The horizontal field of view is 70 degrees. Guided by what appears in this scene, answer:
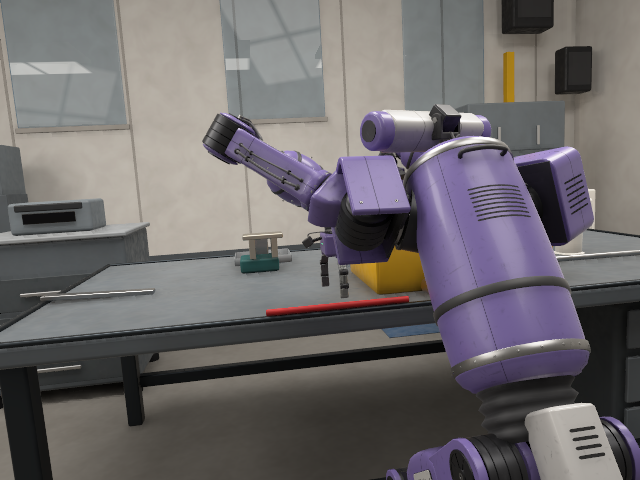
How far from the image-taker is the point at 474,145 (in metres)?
0.84

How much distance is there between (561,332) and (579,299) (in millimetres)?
802

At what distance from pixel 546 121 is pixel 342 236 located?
4.75 meters

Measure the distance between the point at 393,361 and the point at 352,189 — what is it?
228.8 cm

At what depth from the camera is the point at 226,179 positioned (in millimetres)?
5747

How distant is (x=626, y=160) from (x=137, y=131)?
19.300 feet

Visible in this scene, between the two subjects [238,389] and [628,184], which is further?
[628,184]

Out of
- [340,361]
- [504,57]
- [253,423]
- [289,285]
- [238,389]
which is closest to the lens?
[289,285]

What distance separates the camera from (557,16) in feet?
20.16

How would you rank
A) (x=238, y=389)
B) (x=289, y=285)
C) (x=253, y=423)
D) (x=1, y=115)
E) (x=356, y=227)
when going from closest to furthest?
(x=356, y=227) < (x=289, y=285) < (x=253, y=423) < (x=238, y=389) < (x=1, y=115)

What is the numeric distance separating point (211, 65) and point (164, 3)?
2.808 feet

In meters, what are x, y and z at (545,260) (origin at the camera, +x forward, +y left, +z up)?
(0.741, -0.363, -0.033)

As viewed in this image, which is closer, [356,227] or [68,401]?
[356,227]

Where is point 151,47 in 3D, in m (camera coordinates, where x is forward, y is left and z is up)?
(5.434, 1.988, 2.272)

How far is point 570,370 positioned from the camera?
68.7 cm

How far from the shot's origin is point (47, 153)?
540.2 cm

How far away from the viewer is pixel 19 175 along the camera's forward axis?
495.8 cm

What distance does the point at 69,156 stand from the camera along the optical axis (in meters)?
5.44

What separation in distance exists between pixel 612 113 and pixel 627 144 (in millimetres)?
466

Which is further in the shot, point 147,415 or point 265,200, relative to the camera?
point 265,200

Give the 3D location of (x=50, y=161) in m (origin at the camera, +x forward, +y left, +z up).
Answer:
(5.417, 3.170, 0.923)

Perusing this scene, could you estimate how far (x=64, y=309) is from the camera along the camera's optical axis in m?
1.48

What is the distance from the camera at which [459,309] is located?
744 millimetres
